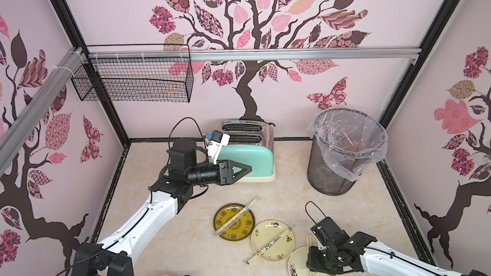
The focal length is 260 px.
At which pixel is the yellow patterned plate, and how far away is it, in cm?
(241, 229), 95.0 cm
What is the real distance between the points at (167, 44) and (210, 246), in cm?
72.3
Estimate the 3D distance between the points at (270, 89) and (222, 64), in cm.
22.3
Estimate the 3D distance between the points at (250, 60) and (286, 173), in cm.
47.6
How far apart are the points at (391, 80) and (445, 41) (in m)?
0.226
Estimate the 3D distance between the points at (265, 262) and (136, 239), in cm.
51.2
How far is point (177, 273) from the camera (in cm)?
85.3
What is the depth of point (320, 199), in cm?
103.8
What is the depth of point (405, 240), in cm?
92.6
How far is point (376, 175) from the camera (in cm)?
111.4
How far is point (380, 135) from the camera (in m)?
0.882
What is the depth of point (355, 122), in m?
0.968
